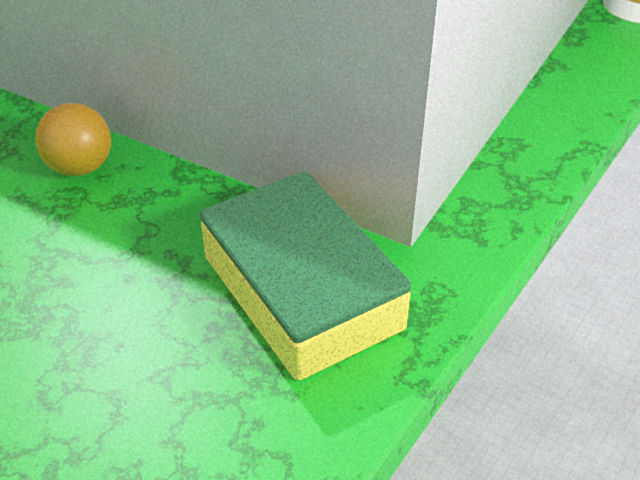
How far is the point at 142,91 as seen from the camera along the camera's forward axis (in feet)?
1.70

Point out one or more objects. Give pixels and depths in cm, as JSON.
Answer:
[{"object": "sponge", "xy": [305, 273], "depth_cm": 42.0}]

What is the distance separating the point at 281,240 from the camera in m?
0.44

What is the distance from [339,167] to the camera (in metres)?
0.47

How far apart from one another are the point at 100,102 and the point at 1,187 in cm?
8.1

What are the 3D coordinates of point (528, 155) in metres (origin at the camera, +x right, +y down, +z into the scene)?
(0.130, -0.053, 0.541)

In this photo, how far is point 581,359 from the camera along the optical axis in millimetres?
1362

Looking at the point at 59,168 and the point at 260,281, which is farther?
the point at 59,168

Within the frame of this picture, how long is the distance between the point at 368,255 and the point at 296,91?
9.6cm

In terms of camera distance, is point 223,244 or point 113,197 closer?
point 223,244

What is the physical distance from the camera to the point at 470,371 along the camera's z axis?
4.409 feet

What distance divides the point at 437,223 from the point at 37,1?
270 millimetres

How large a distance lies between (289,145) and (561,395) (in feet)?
3.14

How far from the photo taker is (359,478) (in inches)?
14.88

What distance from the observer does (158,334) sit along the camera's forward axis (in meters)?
0.44

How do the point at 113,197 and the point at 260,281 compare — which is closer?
the point at 260,281

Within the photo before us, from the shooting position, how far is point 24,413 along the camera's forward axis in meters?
0.40

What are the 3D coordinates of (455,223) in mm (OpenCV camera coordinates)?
(77, -9, 496)
